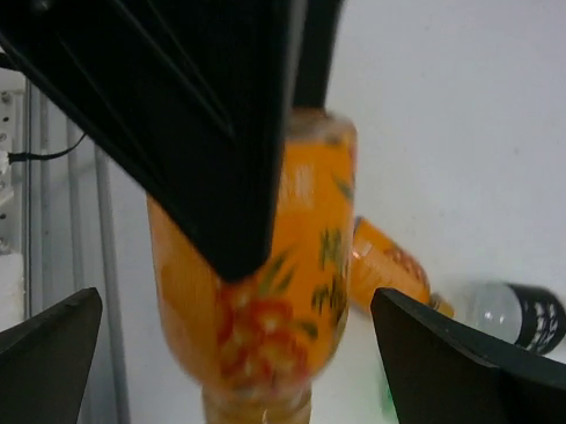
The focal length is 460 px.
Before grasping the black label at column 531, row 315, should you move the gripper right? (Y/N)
Y
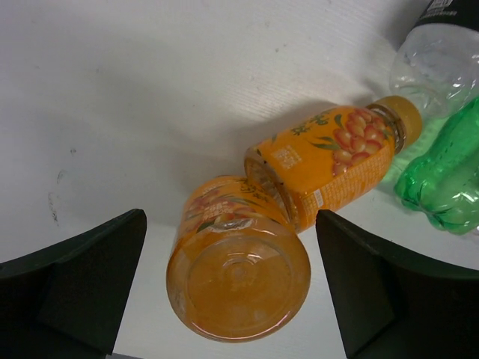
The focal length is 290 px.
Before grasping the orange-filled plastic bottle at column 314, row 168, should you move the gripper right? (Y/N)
Y
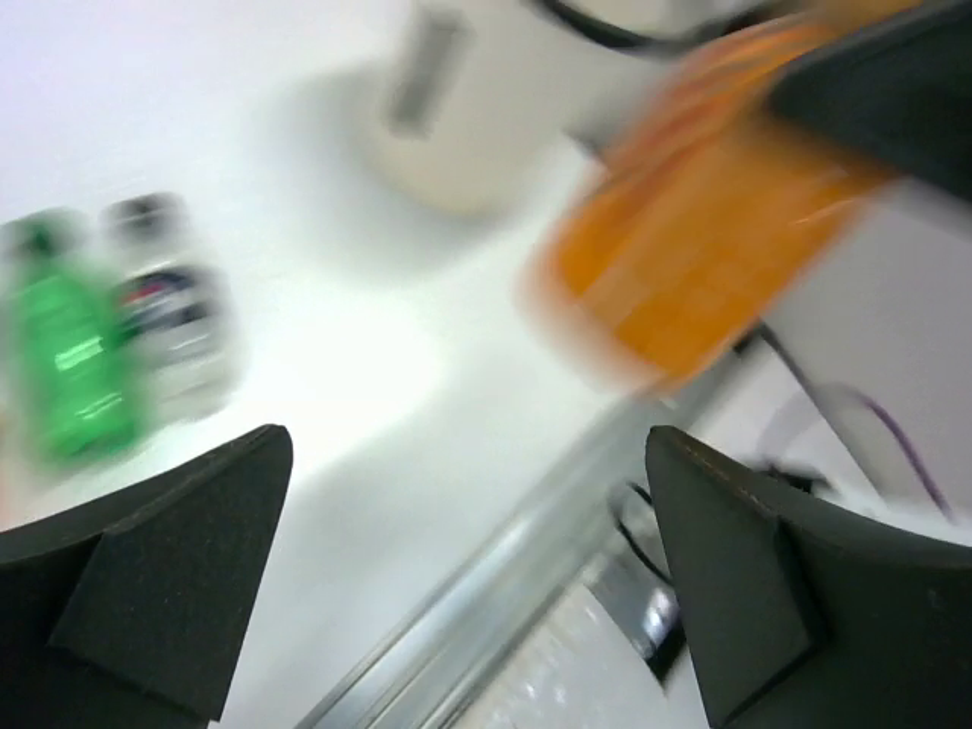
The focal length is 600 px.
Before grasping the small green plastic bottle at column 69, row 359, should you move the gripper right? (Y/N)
N
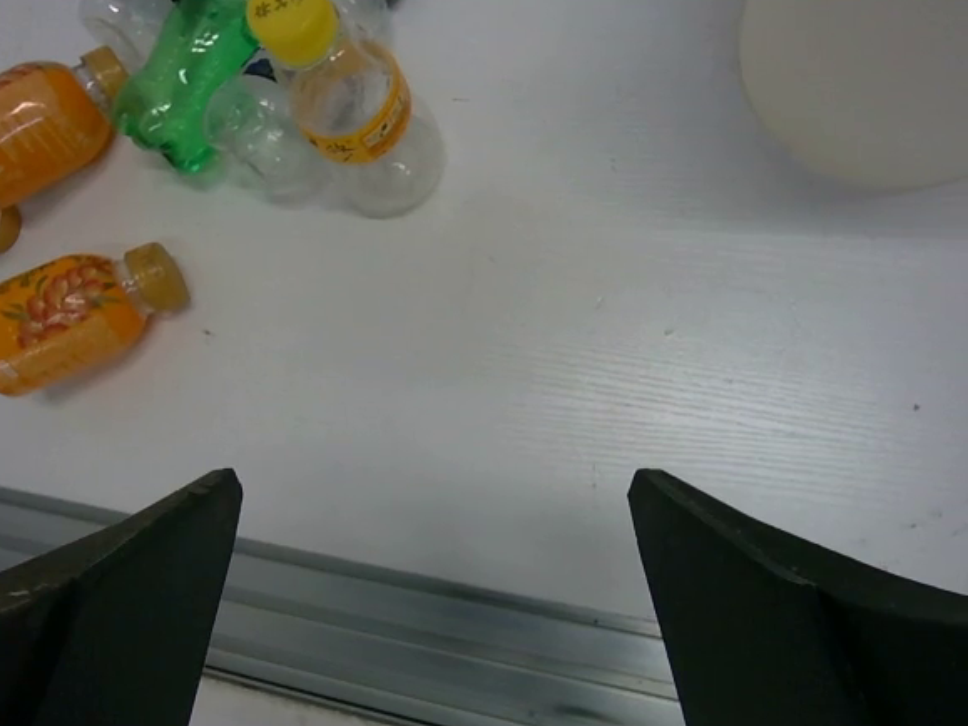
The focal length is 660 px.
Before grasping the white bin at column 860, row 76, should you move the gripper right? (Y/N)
Y
